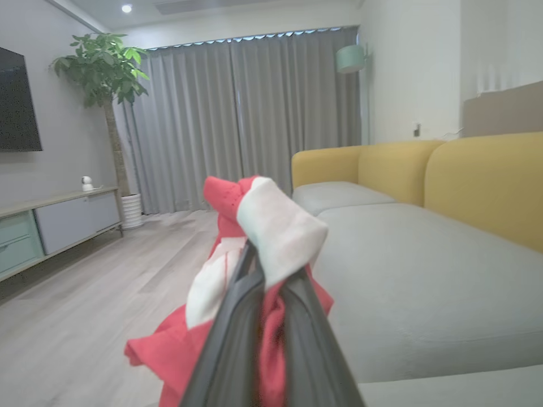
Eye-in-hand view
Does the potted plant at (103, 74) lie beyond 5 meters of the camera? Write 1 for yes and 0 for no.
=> 0
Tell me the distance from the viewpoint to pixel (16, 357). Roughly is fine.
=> 1.0 meters
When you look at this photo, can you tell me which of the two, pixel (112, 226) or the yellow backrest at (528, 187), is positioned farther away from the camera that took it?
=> pixel (112, 226)
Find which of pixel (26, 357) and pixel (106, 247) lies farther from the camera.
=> pixel (106, 247)
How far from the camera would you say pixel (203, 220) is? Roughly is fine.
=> 3.1 meters
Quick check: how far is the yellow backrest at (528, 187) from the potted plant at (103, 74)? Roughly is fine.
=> 3.2 meters
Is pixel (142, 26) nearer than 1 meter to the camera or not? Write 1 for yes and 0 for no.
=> 0
